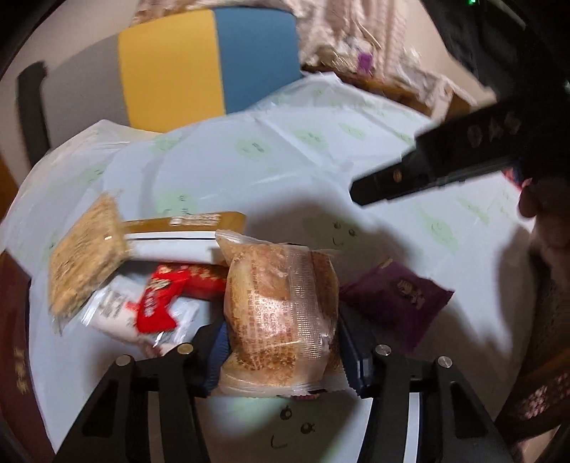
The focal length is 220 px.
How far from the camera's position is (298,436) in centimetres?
8.7

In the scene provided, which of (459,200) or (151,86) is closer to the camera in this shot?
(459,200)

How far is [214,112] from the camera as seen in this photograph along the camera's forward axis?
0.716 meters

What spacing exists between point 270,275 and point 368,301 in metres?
0.063

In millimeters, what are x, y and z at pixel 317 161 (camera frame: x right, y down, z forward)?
(42, -107, 251)

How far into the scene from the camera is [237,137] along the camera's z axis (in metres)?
0.276

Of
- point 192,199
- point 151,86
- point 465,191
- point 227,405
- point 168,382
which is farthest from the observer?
point 151,86

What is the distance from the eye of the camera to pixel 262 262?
108 mm

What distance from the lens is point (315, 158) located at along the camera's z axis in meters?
0.254

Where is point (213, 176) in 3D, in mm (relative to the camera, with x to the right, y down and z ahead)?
(-74, -77, 217)

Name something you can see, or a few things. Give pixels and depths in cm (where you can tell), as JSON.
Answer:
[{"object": "purple packet", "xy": [395, 295], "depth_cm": 11.6}, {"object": "gold-and-white box", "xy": [185, 232], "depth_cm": 13.7}, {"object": "clear-wrapped brown pastry packet", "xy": [281, 306]}, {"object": "white packet", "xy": [110, 310], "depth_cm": 11.4}, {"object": "red packet", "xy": [167, 291], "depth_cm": 11.0}, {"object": "puffed-rice bar", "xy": [85, 256]}]

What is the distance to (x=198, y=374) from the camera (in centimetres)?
6.5

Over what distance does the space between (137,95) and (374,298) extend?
912mm

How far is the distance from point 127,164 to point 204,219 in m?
0.191

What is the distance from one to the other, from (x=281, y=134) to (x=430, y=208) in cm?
22.6

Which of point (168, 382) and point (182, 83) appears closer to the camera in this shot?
point (168, 382)

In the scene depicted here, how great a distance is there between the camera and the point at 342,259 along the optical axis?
16.4cm

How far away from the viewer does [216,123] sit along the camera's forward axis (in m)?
0.297
